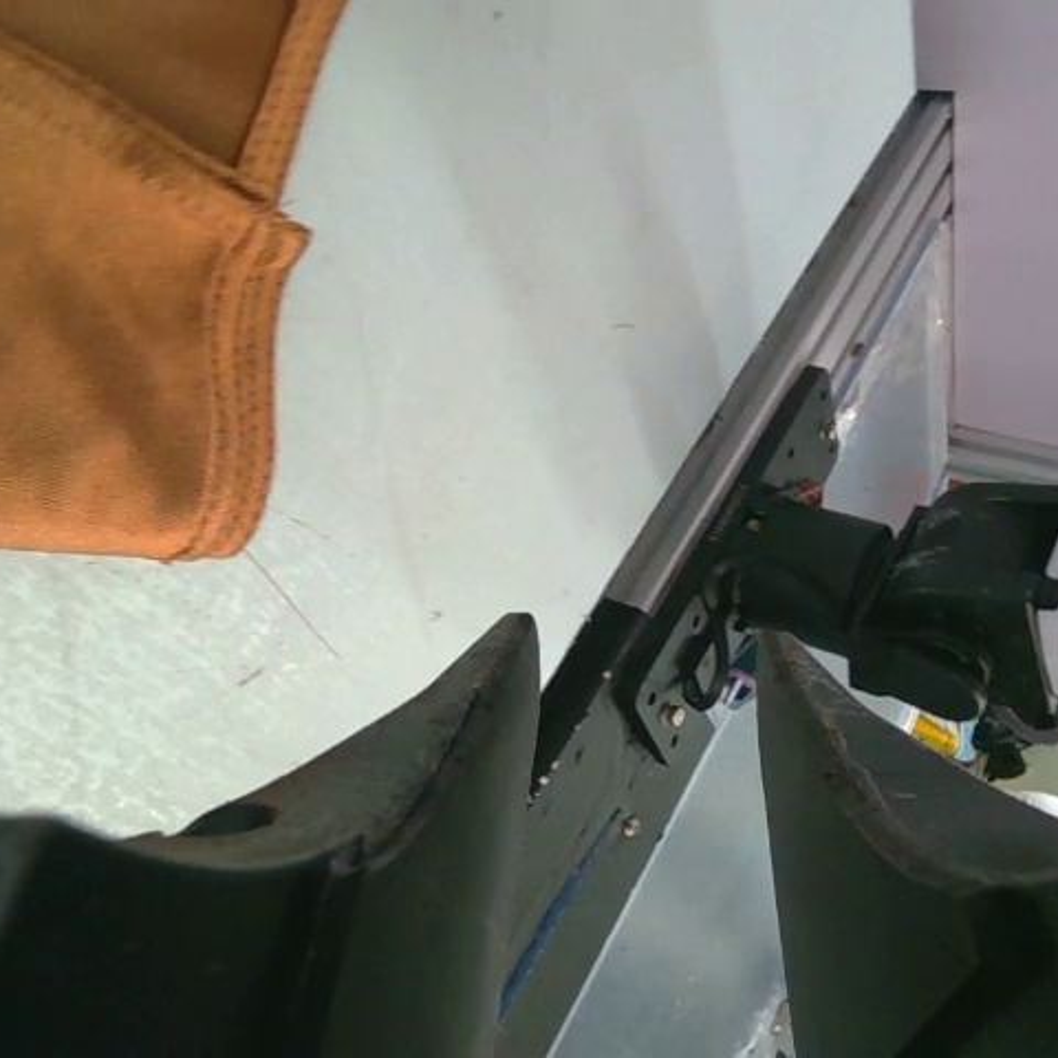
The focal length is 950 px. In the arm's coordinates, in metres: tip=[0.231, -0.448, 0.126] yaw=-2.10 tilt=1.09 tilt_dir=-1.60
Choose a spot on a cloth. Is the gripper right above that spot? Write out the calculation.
Cloth: pixel (12, 243)
Where the gripper would land: (263, 524)
Offset right in the image: about -0.027 m
Offset up in the image: about 0.058 m
Image right, in the arm's axes = (cos(yaw), sin(yaw)) = (cos(-2.10), sin(-2.10)) = (-0.505, -0.863)
Image up, in the arm's axes = (-sin(yaw), cos(yaw)) = (0.863, -0.505)
Move = offset right * image right + offset up * image up = -0.027 * (-0.505, -0.863) + 0.058 * (0.863, -0.505) = (0.064, -0.006) m
Target = tip + move = (0.231, -0.448) + (0.064, -0.006) = (0.295, -0.454) m
Distance to move = sqrt(0.064^2 + (-0.006)^2) = 0.064 m
Lined up (within 0.02 m)? 0.064 >= 0.02, so no
